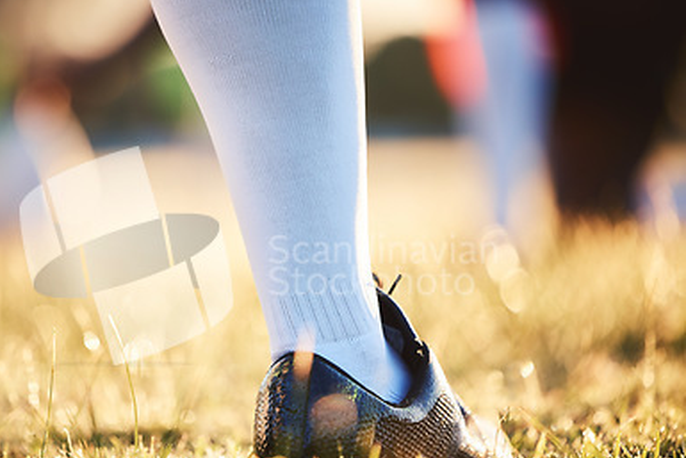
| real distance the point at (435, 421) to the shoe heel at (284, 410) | 12.1 centimetres |
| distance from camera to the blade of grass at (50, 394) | 94.3 centimetres |
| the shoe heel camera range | 93.0 centimetres |
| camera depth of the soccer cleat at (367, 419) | 93.7 centimetres |
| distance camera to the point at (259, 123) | 92.6 centimetres |
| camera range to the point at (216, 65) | 93.3 centimetres |
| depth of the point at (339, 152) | 93.1 centimetres |
